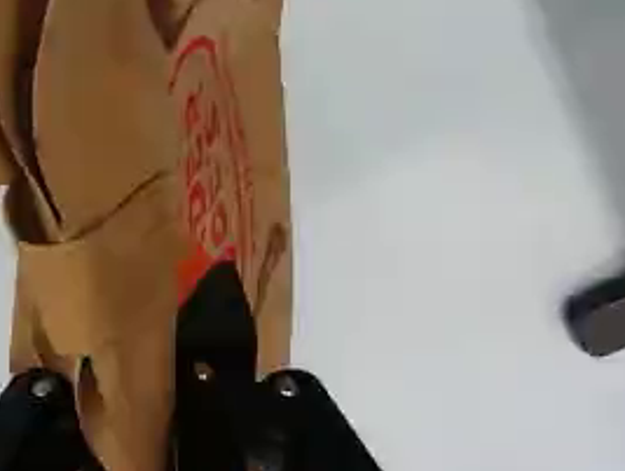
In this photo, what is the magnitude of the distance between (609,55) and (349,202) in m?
0.29

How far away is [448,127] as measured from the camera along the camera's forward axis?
1.970 feet

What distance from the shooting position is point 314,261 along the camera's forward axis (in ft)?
2.01

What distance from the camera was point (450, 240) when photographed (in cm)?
65.5

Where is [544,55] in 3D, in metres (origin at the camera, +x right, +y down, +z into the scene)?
(0.220, -0.179, 0.602)

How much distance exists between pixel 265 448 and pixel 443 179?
0.52 meters

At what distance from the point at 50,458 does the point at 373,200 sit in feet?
1.67

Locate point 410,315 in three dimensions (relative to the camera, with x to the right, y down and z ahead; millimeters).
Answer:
(99, 83, 677)

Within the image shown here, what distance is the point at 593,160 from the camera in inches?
26.31

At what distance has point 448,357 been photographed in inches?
28.18

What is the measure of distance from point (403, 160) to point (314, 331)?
0.21m

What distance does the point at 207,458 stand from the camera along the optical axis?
4.52 inches

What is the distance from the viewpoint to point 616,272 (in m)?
0.74

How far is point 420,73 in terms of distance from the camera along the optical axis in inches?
22.38

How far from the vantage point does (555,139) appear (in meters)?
0.64

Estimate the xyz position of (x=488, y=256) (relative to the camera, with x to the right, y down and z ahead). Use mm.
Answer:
(179, 18, 678)

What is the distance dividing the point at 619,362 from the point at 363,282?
346 millimetres

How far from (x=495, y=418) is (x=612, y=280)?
0.21 m
